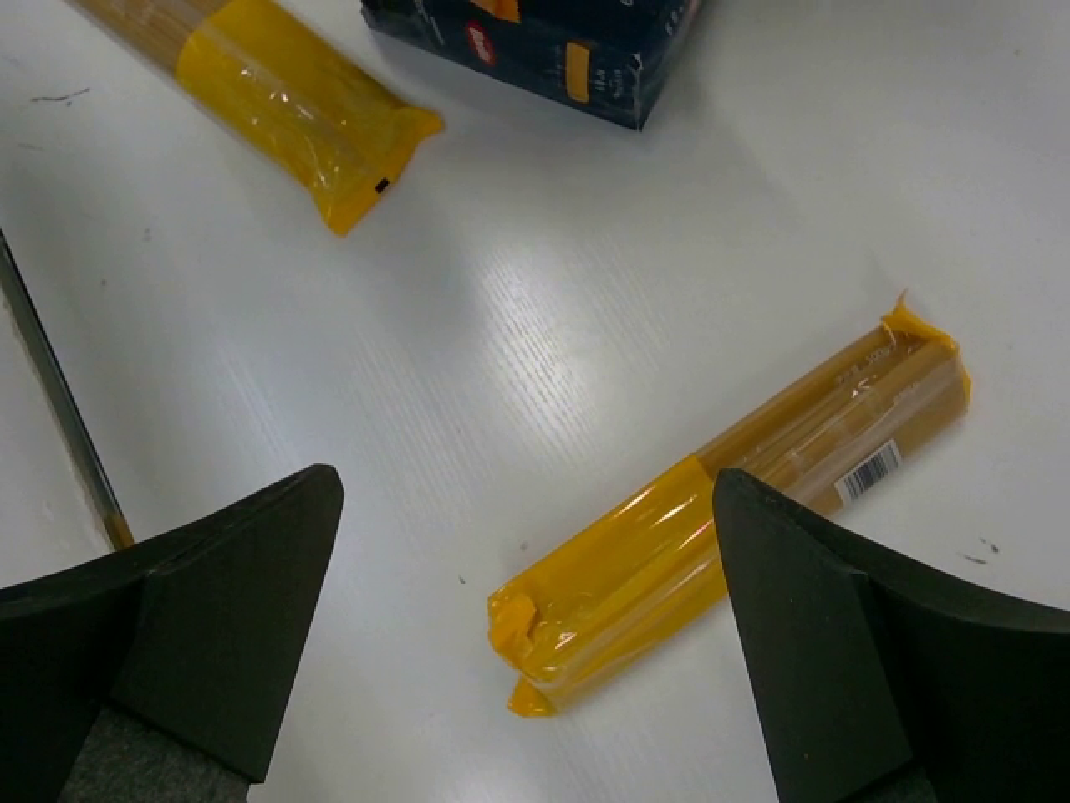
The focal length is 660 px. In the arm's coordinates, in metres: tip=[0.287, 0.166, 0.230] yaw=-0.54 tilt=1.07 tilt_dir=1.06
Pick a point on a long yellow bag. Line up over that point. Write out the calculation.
Long yellow bag: pixel (641, 572)
Where the gripper would land: (564, 509)
Gap right in the image ≈ 0.039 m
Gap up in the image ≈ -0.032 m
Image right, in the arm's axes = (cos(yaw), sin(yaw)) = (cos(-0.54), sin(-0.54)) = (0.858, -0.514)
Image up, in the arm's axes = (-sin(yaw), cos(yaw)) = (0.514, 0.858)
Move = gap right × image right + gap up × image up = 0.039 × (0.858, -0.514) + (-0.032) × (0.514, 0.858) = (0.017, -0.048) m
Target = tip + move = (0.287, 0.166) + (0.017, -0.048) = (0.304, 0.118) m
Distance to move = √(0.017² + (-0.048)²) = 0.051 m
Lined up already (within 0.02 m)? 0.051 ≥ 0.02, so no
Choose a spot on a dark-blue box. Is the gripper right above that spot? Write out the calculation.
Dark-blue box: pixel (599, 57)
Where the gripper would land: (564, 509)
Gap right in the image ≈ 0.022 m
Gap up in the image ≈ 0.236 m
Image right, in the arm's axes = (cos(yaw), sin(yaw)) = (cos(-0.54), sin(-0.54)) = (0.858, -0.514)
Image up, in the arm's axes = (-sin(yaw), cos(yaw)) = (0.514, 0.858)
Move = gap right × image right + gap up × image up = 0.022 × (0.858, -0.514) + 0.236 × (0.514, 0.858) = (0.140, 0.191) m
Target = tip + move = (0.287, 0.166) + (0.140, 0.191) = (0.427, 0.357) m
Distance to move = √(0.140² + 0.191²) = 0.237 m
Lined up (within 0.02 m)? 0.237 ≥ 0.02, so no
